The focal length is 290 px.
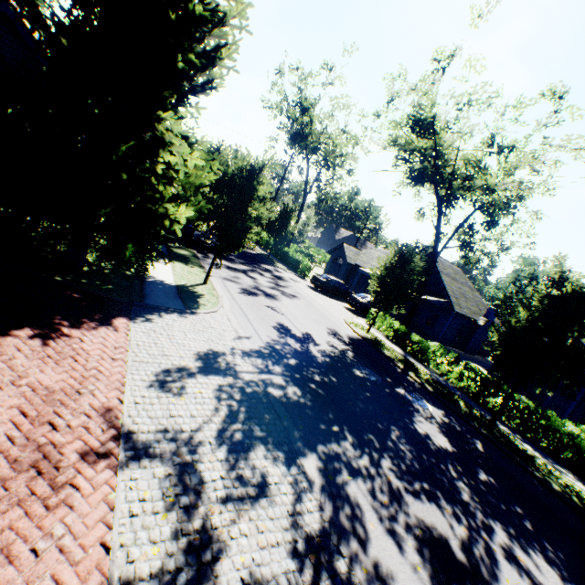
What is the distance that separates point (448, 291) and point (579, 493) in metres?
20.0

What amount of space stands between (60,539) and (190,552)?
56.8 inches

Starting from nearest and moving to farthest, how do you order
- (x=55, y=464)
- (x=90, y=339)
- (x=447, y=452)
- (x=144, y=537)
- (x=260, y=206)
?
1. (x=144, y=537)
2. (x=55, y=464)
3. (x=90, y=339)
4. (x=447, y=452)
5. (x=260, y=206)

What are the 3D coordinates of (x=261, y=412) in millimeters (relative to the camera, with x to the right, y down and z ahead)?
(-708, 2780, 6766)

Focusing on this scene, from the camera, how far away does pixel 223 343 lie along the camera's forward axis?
923 cm

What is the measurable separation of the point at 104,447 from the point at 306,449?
3798mm

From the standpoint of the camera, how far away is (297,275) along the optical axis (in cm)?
3020

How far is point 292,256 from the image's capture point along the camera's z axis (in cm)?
3272

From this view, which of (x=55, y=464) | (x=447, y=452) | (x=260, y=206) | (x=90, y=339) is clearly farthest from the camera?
(x=260, y=206)

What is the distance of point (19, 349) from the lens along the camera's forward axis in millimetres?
5293

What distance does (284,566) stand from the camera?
12.8ft

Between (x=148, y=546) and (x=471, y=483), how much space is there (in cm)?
804

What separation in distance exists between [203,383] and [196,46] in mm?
9539

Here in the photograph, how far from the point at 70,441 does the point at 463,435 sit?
38.3 feet

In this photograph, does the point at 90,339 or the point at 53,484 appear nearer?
the point at 53,484

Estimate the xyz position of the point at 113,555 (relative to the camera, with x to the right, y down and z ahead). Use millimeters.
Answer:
(-2026, 2980, 3316)

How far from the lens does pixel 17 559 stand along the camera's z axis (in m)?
2.92

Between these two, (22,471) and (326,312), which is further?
(326,312)

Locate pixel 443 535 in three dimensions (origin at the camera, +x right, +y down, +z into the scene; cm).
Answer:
(293, 470, 566)

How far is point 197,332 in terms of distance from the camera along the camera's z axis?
30.0 feet

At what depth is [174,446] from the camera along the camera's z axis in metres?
4.96

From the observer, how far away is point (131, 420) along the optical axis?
513 cm

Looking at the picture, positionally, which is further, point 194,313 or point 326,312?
point 326,312
